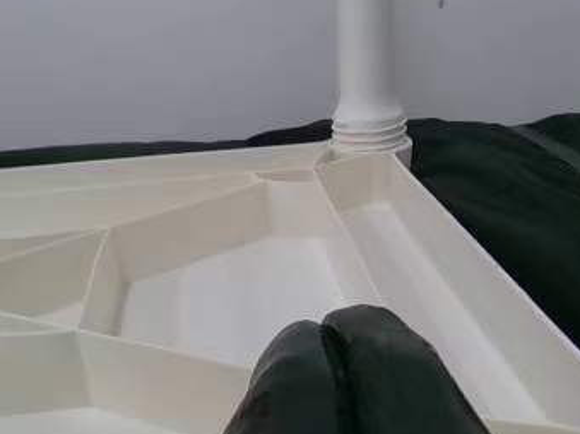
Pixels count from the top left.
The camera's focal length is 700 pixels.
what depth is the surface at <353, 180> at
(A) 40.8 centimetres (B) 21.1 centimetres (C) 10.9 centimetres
(A)
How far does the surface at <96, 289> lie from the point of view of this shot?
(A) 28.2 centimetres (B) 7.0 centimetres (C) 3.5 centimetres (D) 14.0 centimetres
(A)
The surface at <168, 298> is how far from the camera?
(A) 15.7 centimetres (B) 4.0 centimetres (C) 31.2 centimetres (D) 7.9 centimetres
(C)
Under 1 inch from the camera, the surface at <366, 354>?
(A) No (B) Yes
(A)
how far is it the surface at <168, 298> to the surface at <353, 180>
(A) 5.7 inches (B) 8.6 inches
(A)
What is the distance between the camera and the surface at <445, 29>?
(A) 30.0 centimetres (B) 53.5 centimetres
(B)
